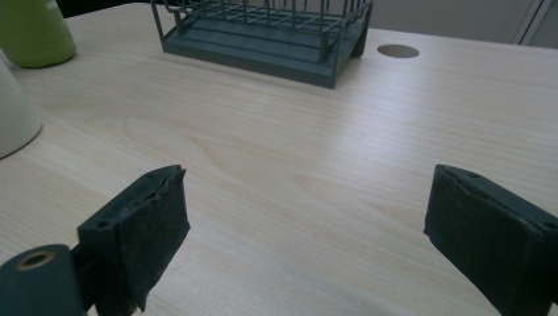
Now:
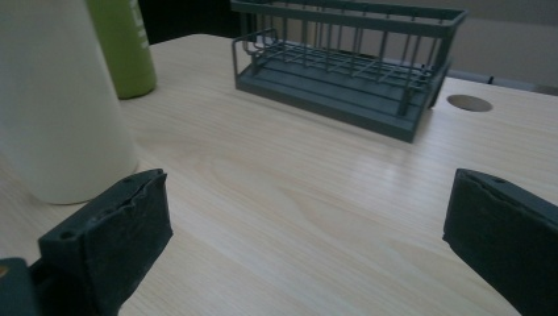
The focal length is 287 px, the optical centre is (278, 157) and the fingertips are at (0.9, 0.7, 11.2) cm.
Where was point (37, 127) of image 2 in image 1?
out of view
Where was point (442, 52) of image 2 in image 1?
out of view
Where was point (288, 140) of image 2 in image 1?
[209, 94]
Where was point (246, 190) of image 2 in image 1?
[156, 143]
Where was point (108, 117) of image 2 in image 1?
out of view
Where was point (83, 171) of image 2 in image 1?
out of view
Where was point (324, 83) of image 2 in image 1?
[250, 38]
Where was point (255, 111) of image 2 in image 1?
[180, 71]
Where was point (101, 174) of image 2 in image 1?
out of view
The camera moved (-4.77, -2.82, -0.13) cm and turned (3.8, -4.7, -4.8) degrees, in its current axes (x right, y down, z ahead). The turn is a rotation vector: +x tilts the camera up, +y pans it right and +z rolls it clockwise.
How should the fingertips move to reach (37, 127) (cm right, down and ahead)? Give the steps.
Match in image 1: out of view, so can't triangulate
Depth by eye ≈ 17.0 cm
Right of the camera = (x - centre x) · depth / focal length = (37 - 278) · 17.0 / 287 = -14.3 cm
Down from the camera = (y - centre y) · depth / focal length = (127 - 157) · 17.0 / 287 = -1.8 cm
Offset = (right, down, depth) - fingertips = (-14.3, -1.8, 17.0) - (0.9, 0.7, 11.2) = (-15.2, -2.5, 5.8) cm
Is that point where the fingertips would close? no
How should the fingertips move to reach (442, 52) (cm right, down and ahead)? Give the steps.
Match in image 1: out of view, so can't triangulate
Depth by eye ≈ 25.6 cm
Right of the camera ≈ 14.8 cm
Down from the camera ≈ -9.5 cm
Offset = (right, down, depth) - fingertips = (14.8, -9.5, 25.6) - (0.9, 0.7, 11.2) = (13.9, -10.2, 14.4) cm
Is that point where the fingertips would close? no
